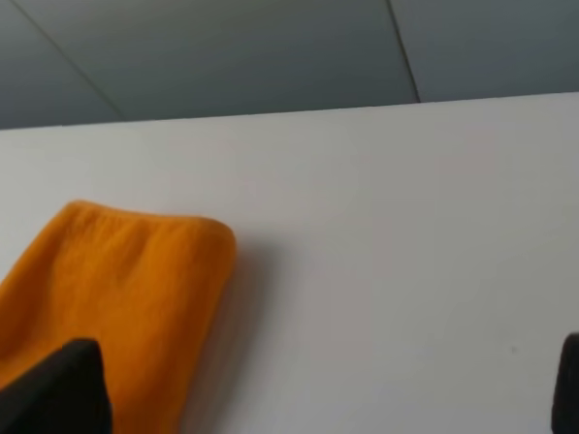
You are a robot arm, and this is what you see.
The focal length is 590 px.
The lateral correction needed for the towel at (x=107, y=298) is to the left.
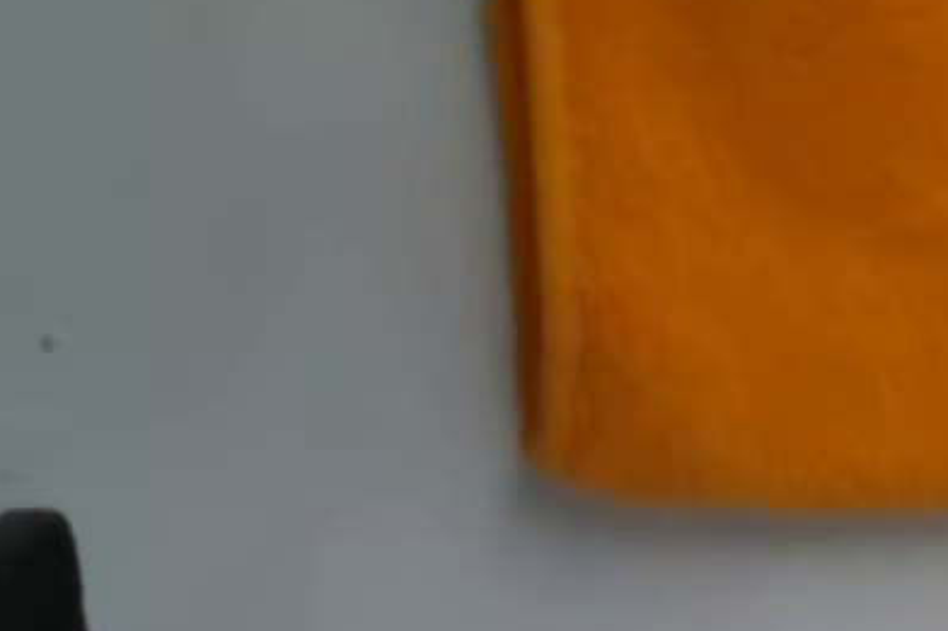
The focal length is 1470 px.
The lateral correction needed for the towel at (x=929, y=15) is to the right.
